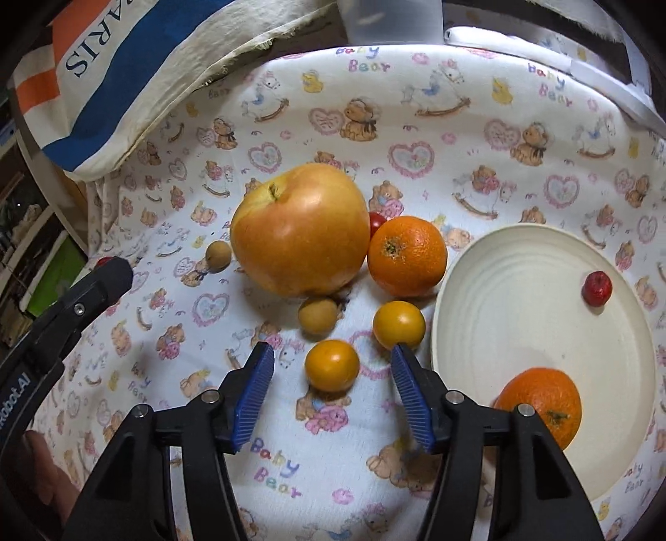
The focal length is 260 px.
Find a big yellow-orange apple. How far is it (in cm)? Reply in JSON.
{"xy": [300, 229], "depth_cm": 12.0}
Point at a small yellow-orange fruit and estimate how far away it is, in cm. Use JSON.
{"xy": [331, 365], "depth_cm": 12.1}
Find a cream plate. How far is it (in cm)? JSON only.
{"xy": [520, 300], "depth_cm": 13.8}
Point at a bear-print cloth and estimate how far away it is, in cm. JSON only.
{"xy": [478, 124], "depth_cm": 13.2}
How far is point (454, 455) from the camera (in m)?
0.05
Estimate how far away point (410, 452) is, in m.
0.10
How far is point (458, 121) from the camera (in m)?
0.14
